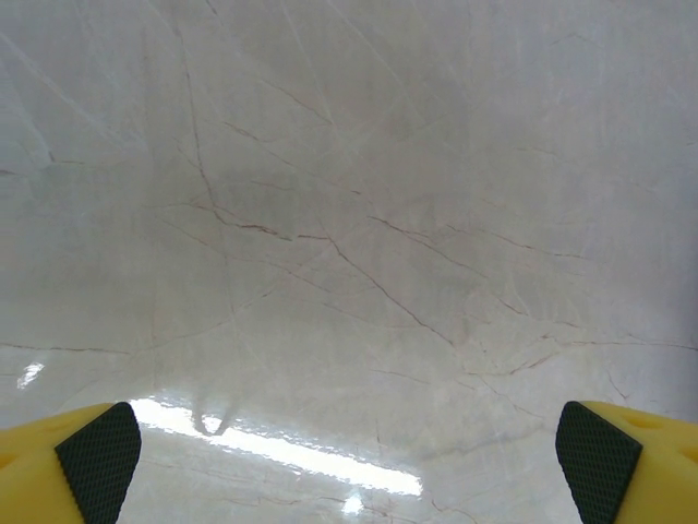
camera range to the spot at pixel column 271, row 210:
13.4 cm.
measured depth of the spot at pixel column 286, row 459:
14.5 cm.
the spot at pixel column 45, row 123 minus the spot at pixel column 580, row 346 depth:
-5.0 cm.
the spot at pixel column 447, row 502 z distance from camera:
16.2 cm.
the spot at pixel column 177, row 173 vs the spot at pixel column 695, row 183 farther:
The spot at pixel column 695, row 183.
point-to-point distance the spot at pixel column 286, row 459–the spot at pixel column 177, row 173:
10.0 cm.
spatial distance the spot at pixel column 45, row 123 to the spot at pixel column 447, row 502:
18.4 cm.
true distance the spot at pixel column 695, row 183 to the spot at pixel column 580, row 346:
8.0 cm.
